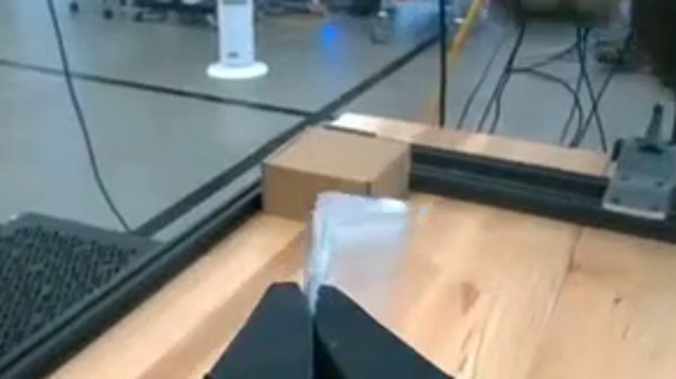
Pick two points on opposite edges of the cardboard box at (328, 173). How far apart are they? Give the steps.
Actual span: about 13.5 cm
Edge pixels: (265, 173), (408, 173)
Span in the image = 408 - 265 = 143 px
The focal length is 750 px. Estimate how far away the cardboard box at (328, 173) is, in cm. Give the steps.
Depth = focal length * actual span / span in the image = 750 * 13.5 / 143 = 70.8 cm
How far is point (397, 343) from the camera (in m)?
0.084
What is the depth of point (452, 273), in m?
0.599
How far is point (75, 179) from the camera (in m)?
2.632
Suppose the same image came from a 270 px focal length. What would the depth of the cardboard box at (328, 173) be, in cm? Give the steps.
Depth = focal length * actual span / span in the image = 270 * 13.5 / 143 = 25.5 cm
